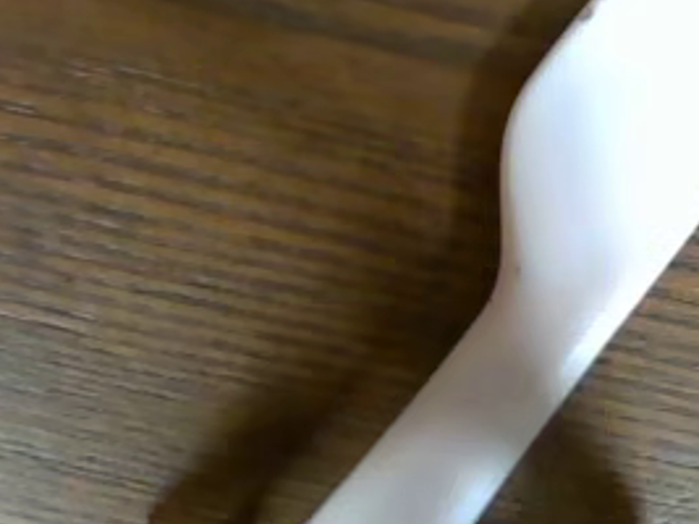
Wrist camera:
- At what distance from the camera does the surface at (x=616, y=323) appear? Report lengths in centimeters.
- 8.9 centimeters
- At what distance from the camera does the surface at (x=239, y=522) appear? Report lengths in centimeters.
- 9.7 centimeters
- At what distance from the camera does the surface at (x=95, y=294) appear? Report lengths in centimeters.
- 9.4 centimeters
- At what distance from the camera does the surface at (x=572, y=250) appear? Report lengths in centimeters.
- 8.7 centimeters
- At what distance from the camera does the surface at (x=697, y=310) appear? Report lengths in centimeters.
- 9.0 centimeters
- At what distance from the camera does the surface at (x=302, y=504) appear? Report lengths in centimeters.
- 9.6 centimeters
